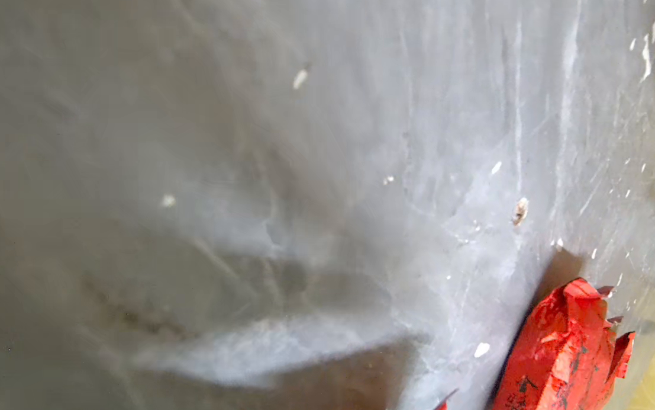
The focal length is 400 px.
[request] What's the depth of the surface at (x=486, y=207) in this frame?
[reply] Approx. 0.126 m
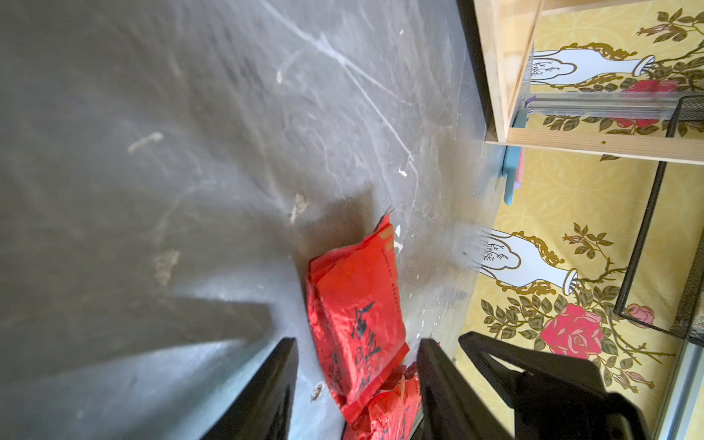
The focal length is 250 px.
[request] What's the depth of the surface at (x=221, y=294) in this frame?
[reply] Approx. 0.078 m
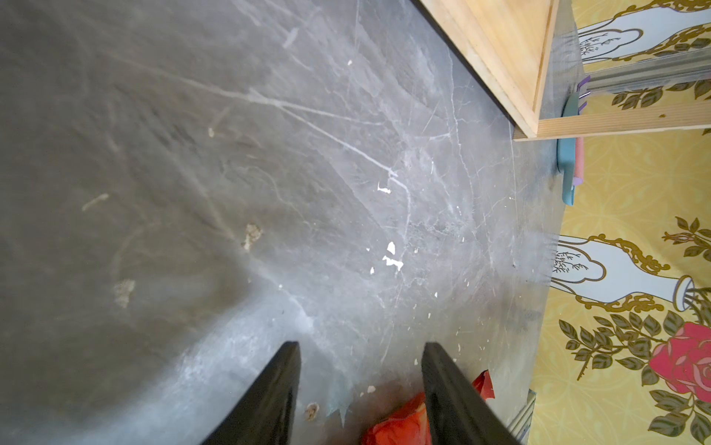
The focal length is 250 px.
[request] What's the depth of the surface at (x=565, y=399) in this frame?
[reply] Approx. 0.582 m
